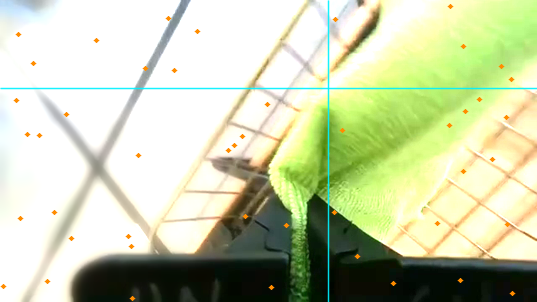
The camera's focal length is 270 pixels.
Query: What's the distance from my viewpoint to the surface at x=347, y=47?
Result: 24.5 centimetres
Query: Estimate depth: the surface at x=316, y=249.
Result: 7.1 centimetres
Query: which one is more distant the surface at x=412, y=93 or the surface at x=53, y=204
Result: The surface at x=53, y=204
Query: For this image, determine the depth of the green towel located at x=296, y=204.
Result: 8.4 centimetres
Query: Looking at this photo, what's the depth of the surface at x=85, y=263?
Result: 158.2 centimetres
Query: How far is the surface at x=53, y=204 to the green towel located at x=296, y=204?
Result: 219.7 centimetres
